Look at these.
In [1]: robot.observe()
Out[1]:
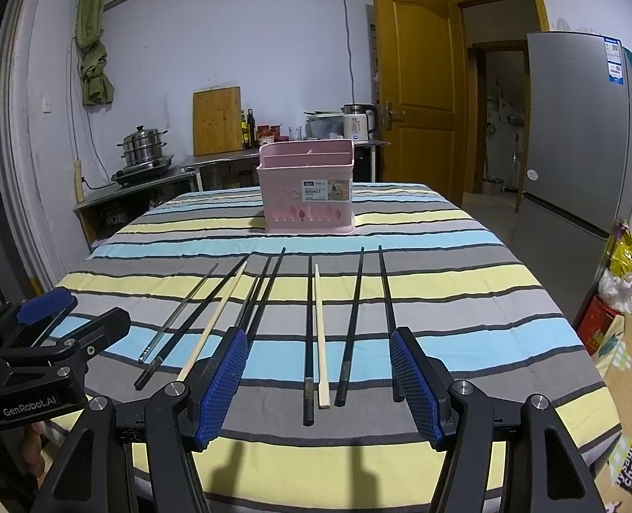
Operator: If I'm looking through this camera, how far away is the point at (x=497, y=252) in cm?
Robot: 33.2 centimeters
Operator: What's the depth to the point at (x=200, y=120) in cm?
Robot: 152.5 centimeters
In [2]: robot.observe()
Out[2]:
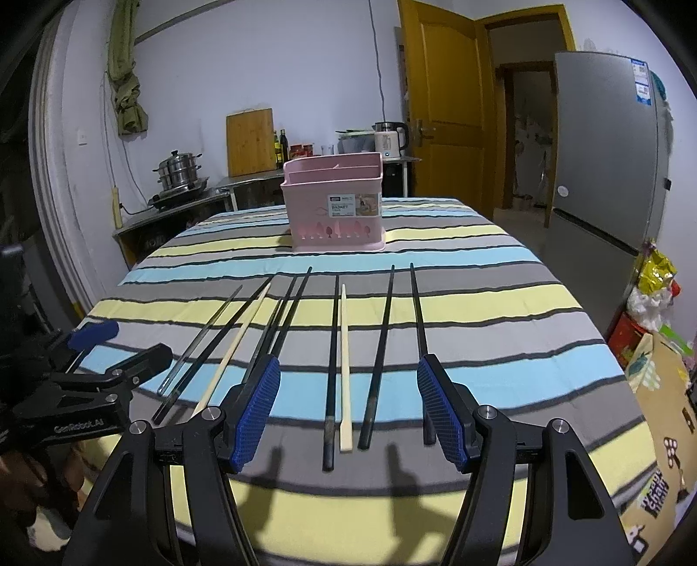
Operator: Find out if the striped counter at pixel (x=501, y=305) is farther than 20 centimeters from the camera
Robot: yes
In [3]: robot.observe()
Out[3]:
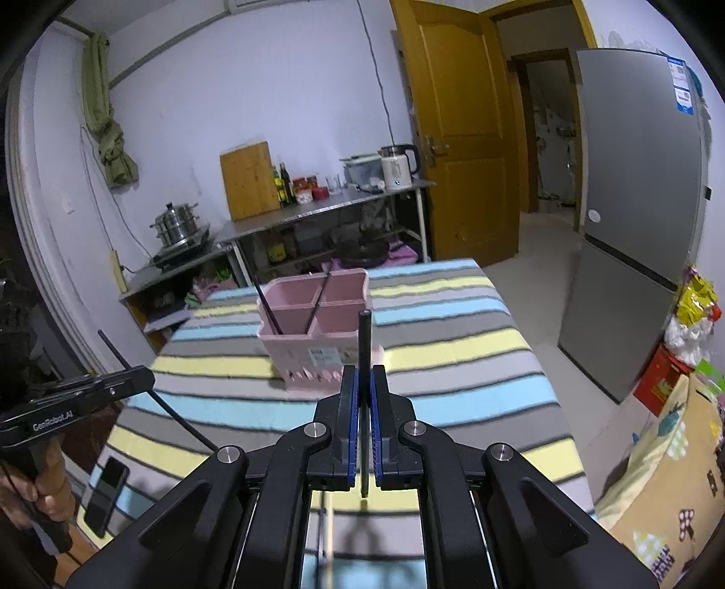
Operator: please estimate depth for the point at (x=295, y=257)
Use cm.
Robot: 167.5 centimeters
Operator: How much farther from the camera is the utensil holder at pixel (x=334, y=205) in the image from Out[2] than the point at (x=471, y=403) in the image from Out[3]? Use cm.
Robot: 5.1 centimeters
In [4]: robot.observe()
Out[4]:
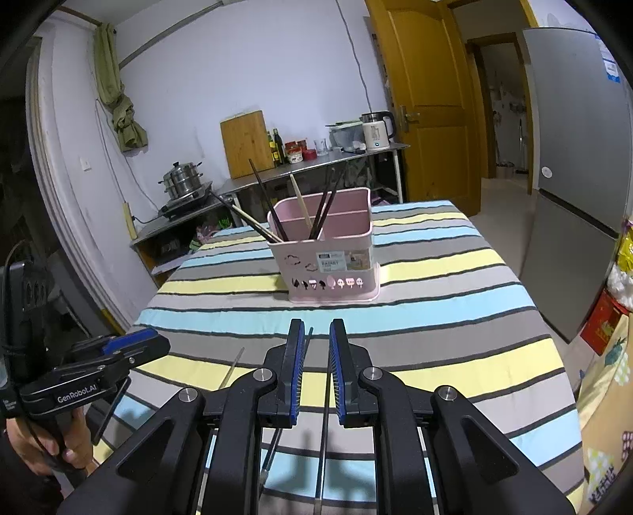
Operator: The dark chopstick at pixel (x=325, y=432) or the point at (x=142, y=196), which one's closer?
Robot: the dark chopstick at pixel (x=325, y=432)
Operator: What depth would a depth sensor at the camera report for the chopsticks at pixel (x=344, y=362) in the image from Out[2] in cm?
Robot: 21.4 centimeters
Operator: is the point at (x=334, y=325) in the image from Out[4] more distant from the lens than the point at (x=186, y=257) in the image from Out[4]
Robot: no
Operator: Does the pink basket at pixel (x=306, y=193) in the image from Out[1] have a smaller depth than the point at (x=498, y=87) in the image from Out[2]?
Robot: yes
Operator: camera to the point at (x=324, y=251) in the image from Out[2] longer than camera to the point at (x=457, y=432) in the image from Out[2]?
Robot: yes
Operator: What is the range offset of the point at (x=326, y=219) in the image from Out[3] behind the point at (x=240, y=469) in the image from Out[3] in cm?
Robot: 163.2 centimeters
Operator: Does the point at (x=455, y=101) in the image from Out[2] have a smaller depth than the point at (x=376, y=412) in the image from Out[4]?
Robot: no
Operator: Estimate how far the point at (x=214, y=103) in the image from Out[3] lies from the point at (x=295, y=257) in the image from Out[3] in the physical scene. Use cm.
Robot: 115.7 centimeters
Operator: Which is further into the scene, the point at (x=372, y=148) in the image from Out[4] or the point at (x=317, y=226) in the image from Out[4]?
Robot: the point at (x=372, y=148) in the image from Out[4]
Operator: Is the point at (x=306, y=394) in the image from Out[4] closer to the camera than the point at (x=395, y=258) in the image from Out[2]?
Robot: yes
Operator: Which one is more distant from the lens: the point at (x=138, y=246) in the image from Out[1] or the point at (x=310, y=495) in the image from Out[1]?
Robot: the point at (x=138, y=246) in the image from Out[1]
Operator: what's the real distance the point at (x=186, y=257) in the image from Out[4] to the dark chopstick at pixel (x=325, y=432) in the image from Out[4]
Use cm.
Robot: 145.2 centimeters
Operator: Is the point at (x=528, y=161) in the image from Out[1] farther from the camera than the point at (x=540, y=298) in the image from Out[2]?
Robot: yes
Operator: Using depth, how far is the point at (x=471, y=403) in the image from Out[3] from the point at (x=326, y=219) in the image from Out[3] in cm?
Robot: 157.0 centimeters
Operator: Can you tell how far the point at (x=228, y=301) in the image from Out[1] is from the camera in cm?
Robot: 29.3 centimeters
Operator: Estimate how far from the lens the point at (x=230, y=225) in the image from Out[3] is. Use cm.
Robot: 148.6 centimeters
